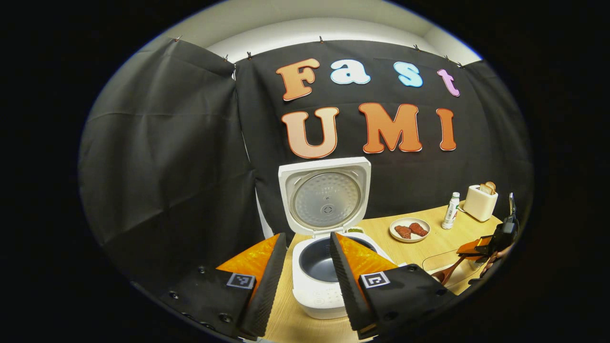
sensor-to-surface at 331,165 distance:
35.3 cm.
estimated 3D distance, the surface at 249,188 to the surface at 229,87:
80.5 cm.
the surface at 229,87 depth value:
79.1 cm.
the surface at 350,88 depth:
70.5 cm.
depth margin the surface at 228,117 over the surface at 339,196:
37.5 cm.
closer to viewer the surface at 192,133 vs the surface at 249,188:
The surface at 192,133.
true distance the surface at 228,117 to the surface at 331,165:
76.7 cm.
